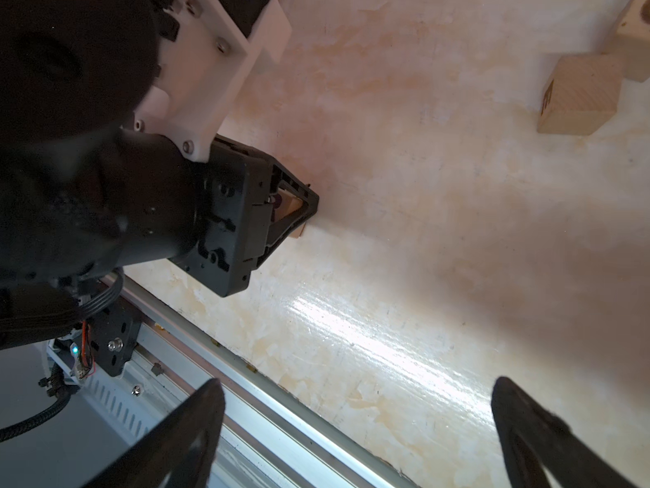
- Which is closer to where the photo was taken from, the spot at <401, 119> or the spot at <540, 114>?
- the spot at <540, 114>
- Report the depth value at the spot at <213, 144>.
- 12.8 cm
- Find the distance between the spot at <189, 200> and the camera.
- 13.1 cm
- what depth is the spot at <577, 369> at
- 15.2 cm
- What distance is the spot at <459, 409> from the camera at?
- 17.9 cm
